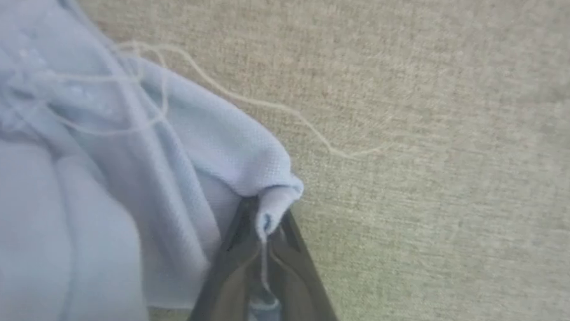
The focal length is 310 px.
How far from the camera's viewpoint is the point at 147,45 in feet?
0.292

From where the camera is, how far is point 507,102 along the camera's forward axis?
10.1 centimetres

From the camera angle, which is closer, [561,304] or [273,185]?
[273,185]

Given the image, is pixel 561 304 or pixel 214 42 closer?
pixel 214 42

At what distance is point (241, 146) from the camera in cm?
9.1

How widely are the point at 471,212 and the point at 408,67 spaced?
50 mm

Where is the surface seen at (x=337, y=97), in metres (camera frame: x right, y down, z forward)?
(0.015, -0.018, 0.095)

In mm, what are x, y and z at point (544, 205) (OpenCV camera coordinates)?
(83, 15, 107)

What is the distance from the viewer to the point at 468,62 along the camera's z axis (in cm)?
9.9

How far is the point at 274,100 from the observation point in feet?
0.305

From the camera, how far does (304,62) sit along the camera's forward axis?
0.094 metres

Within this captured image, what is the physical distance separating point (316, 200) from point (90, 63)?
0.074 meters

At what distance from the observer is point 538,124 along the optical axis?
0.103 meters

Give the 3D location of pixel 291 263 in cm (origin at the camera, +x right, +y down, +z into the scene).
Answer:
(0.2, 2.5, 7.5)

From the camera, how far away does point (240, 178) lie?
0.305 ft

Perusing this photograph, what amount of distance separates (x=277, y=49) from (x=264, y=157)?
31 millimetres

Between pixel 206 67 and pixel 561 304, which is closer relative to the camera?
pixel 206 67

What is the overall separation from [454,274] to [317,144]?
0.211ft

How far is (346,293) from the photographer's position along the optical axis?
0.103m

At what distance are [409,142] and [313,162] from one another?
3.0cm

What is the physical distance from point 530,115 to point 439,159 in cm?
3.1
